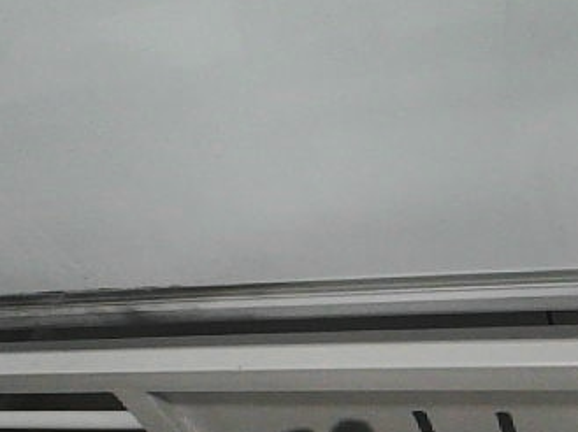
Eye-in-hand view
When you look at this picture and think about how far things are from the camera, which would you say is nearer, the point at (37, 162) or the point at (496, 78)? the point at (496, 78)
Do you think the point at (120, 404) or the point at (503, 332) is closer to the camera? the point at (503, 332)
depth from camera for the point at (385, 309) 33 centimetres
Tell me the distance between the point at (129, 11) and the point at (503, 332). 19 centimetres
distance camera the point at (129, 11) 26 centimetres
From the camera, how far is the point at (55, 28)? 27 centimetres
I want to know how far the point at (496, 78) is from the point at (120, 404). 29 centimetres
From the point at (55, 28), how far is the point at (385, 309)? 15 centimetres
